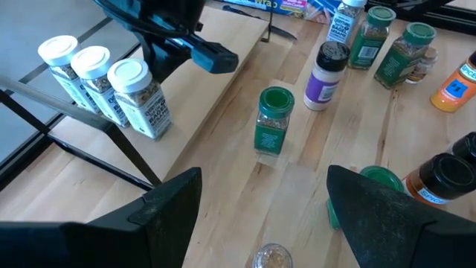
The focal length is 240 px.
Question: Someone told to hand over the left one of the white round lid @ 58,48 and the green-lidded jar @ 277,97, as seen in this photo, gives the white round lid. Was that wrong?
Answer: no

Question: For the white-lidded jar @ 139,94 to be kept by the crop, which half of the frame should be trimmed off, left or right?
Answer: right

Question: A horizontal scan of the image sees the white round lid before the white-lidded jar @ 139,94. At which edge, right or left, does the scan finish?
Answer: right

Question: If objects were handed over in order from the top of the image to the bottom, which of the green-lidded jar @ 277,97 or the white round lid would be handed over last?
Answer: the green-lidded jar

